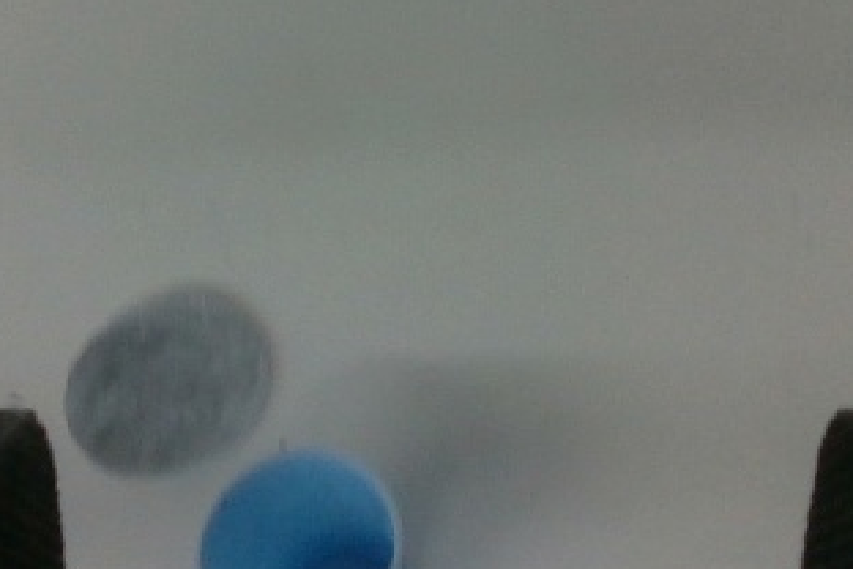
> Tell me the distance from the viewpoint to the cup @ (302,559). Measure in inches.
Maybe 18.3 in.
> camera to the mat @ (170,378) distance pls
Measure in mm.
About 540 mm from the camera.
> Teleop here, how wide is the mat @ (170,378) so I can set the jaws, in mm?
The mat @ (170,378): about 94 mm.
